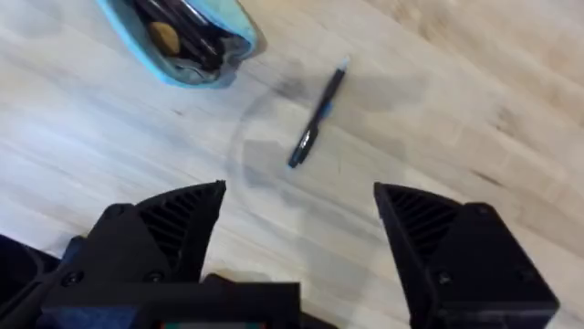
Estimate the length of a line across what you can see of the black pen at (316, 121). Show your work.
True span ≈ 14.3 cm
Endpoints: (293, 167), (349, 57)
Apparent span = √((349 - 293)² + (167 - 57)²) = 123 px
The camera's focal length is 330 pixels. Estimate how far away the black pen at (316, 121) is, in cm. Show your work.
Depth = focal length × true span / apparent span = 330 × 14.3 / 123 = 38.4 cm
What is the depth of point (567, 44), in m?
0.392
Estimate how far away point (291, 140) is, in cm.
40.2
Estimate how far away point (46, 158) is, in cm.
39.2
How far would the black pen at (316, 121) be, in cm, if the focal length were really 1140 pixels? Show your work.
Depth = focal length × true span / apparent span = 1140 × 14.3 / 123 = 132.5 cm
